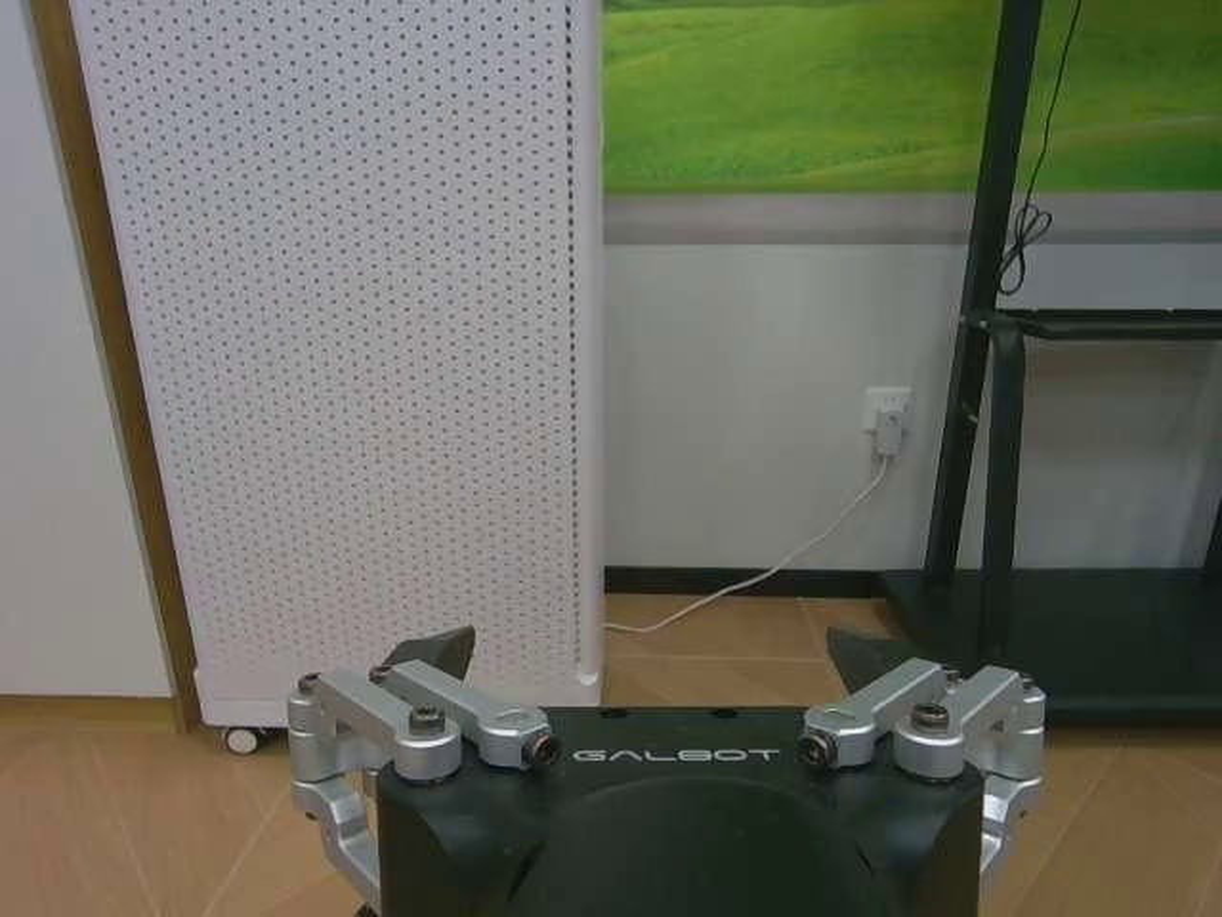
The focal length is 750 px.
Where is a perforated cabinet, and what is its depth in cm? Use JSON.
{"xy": [344, 344], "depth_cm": 88.3}
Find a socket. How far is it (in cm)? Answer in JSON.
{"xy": [890, 415], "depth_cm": 139.7}
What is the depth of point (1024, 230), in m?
1.285
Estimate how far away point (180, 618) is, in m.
1.057
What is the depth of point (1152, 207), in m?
1.289
